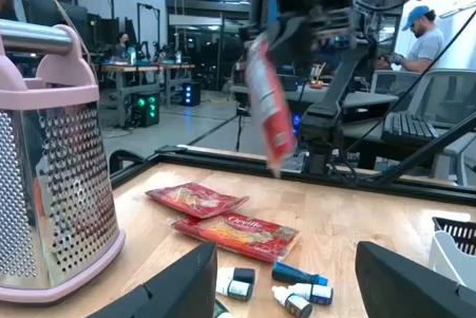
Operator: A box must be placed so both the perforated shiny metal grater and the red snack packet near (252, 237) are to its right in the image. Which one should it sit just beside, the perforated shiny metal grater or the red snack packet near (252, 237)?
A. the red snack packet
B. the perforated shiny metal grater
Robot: B. the perforated shiny metal grater
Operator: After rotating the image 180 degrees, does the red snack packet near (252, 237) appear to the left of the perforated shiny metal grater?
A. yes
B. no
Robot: A. yes
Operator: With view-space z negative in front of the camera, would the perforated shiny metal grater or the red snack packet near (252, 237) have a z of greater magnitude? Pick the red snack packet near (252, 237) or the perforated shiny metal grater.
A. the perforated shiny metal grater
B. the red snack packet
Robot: B. the red snack packet
